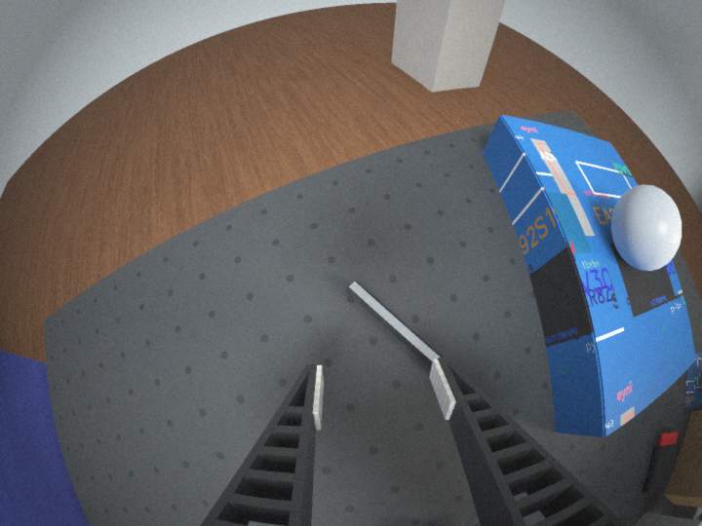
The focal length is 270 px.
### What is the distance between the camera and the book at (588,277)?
90mm.

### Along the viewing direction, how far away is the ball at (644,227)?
68mm.

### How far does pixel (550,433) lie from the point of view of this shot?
93mm.

